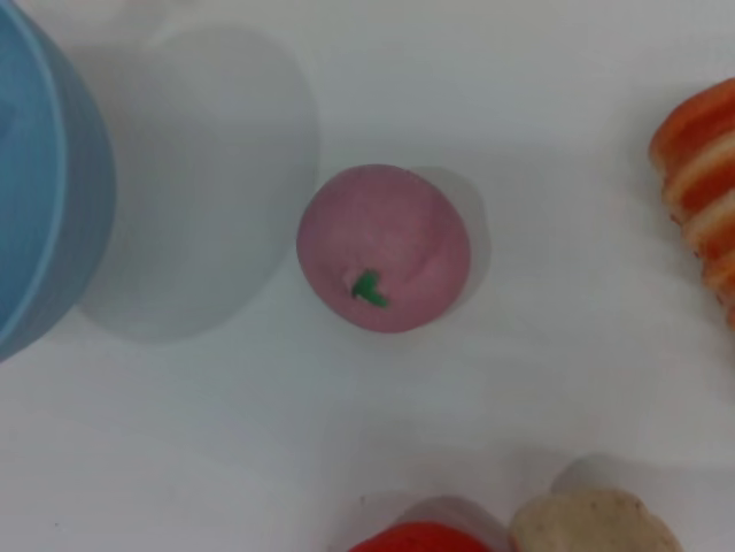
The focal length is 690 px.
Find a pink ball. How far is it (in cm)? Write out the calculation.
Pixel: (381, 242)
Edge pixels: (322, 187), (445, 310)
Apparent span = √((445 - 322)² + (310 - 187)²) = 174 px
Real span ≈ 6.4 cm
Distance from the camera = focal length × real span / apparent span = 690 × 6.4 / 174 = 25.4 cm
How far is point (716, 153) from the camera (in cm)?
21.5
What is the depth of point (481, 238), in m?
0.277
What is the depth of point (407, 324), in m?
0.259
